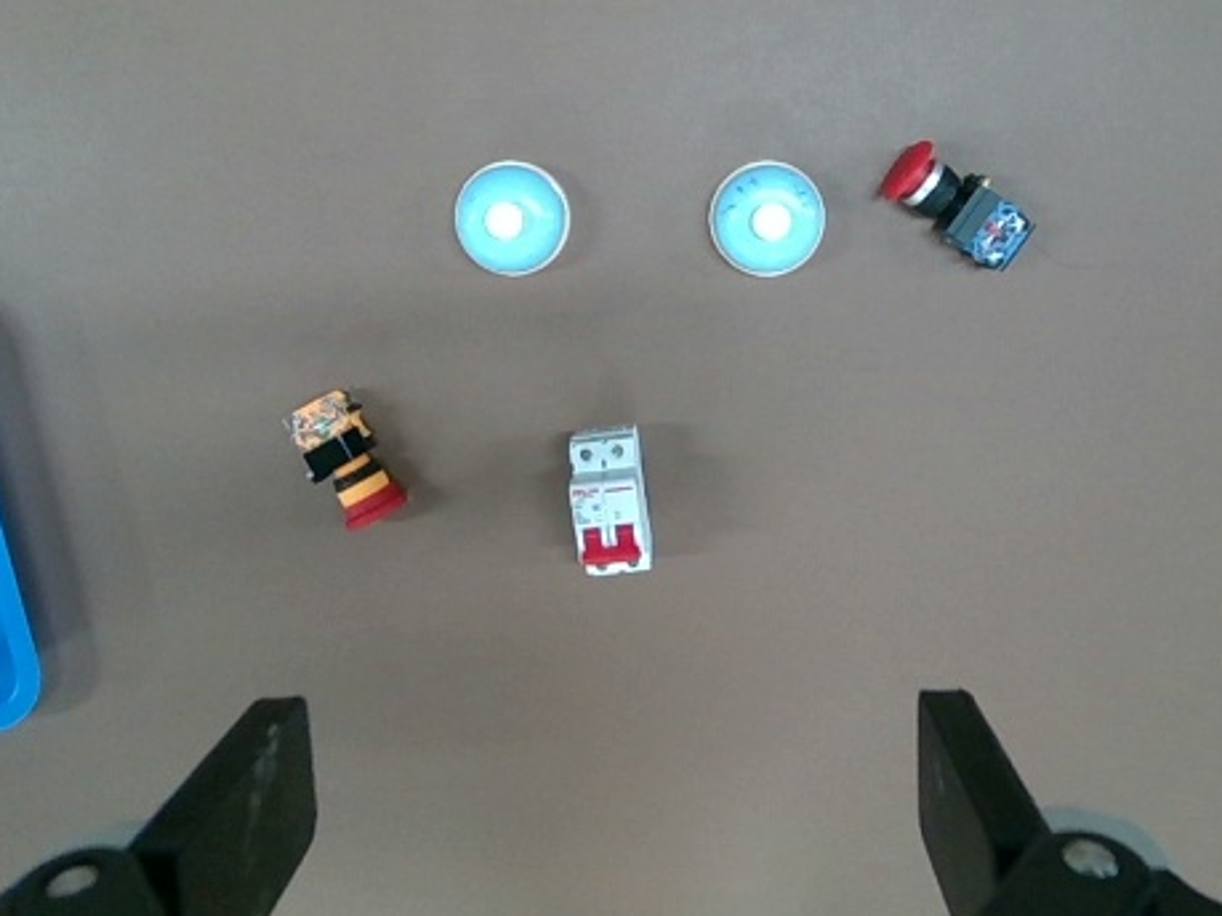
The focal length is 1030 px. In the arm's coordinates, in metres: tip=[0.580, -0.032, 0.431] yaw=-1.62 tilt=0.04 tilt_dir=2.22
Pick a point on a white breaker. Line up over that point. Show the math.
White breaker: pixel (608, 485)
Where the gripper would land: (677, 335)
Gap right in the image ≈ -0.036 m
Gap up in the image ≈ -0.071 m
Image right, in the arm's axes = (cos(yaw), sin(yaw)) = (cos(-1.62), sin(-1.62)) = (-0.049, -0.999)
Image up, in the arm's axes = (-sin(yaw), cos(yaw)) = (0.999, -0.049)
Move = gap right × image right + gap up × image up = -0.036 × (-0.049, -0.999) + (-0.071) × (0.999, -0.049) = (-0.069, 0.039) m
Goal = tip + move = (0.580, -0.032) + (-0.069, 0.039) = (0.511, 0.007) m
Distance to move = √((-0.069)² + 0.039²) = 0.079 m
Lined up before moving (within 0.02 m)? 0.079 ≥ 0.02, so no
